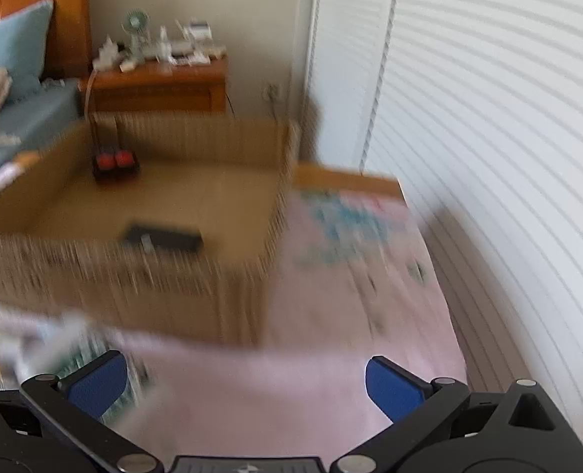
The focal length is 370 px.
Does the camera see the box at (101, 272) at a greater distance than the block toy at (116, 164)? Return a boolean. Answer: false
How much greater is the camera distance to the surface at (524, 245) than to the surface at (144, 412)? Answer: about 18.4 cm
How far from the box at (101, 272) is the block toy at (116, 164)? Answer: about 19.7 cm
